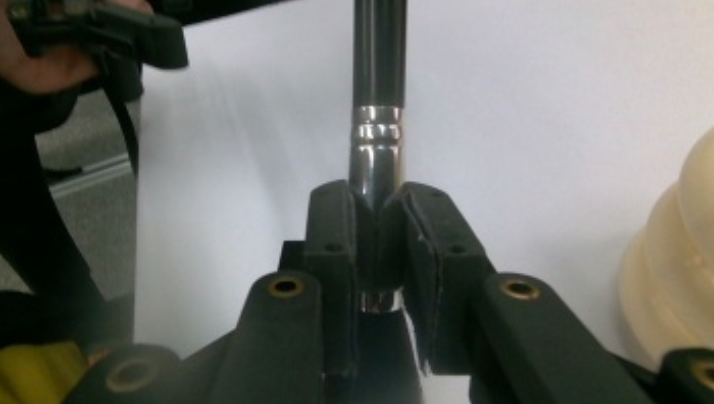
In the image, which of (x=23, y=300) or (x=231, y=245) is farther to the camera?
(x=23, y=300)

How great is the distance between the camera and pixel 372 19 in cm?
8.2

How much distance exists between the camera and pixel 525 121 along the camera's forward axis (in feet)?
1.018

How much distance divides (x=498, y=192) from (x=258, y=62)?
9.53 inches

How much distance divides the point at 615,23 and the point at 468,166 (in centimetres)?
20.3

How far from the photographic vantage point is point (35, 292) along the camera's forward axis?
440mm

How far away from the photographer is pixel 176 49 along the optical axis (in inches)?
7.29

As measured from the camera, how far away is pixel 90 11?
0.601 ft

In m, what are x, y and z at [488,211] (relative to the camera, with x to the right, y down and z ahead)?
(0.078, 0.005, 0.267)

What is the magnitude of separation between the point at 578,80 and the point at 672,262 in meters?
0.195

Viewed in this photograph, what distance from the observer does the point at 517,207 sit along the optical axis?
0.874 feet

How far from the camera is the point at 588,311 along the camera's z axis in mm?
224

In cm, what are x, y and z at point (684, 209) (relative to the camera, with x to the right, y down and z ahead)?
(11.7, 0.2, 16.4)

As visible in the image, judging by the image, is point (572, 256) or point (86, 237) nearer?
point (572, 256)

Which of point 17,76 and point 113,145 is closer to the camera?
point 17,76

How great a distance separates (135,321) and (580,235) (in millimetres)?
252

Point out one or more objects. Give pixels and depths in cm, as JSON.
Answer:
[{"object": "black makeup brush", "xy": [380, 41], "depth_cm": 8.1}]

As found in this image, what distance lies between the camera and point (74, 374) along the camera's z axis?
31.8 cm
